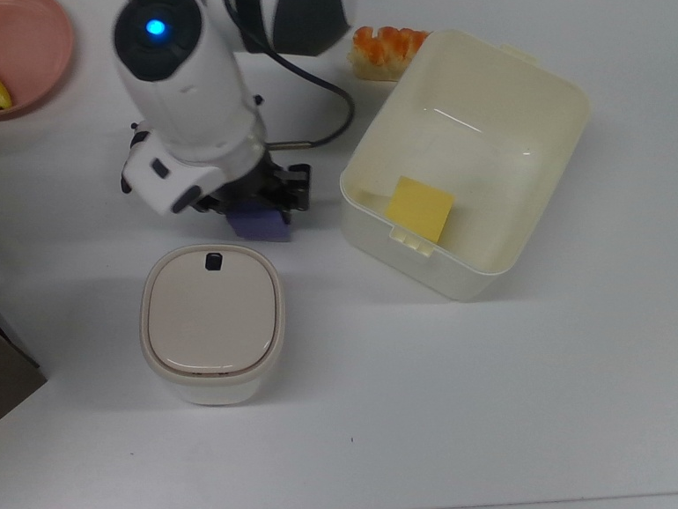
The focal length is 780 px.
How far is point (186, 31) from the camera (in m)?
0.55
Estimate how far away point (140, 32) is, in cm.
56.0
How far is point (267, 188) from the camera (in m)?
0.78
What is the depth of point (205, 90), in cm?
57.6
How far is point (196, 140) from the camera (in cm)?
63.2
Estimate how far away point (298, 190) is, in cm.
77.9
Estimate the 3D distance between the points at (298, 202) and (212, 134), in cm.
20.2
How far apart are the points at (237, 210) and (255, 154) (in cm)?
20.1
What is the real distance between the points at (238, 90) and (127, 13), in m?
0.10
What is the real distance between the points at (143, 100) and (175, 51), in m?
0.05
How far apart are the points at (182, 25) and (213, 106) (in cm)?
6.9
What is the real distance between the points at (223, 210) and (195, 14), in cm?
31.5
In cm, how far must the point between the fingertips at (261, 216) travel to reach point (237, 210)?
2.9
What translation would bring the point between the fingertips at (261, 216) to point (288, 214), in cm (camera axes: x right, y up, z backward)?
3.0, 0.3, 2.6
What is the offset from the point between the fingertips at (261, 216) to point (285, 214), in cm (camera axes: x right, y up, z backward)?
2.7, 0.3, 3.2
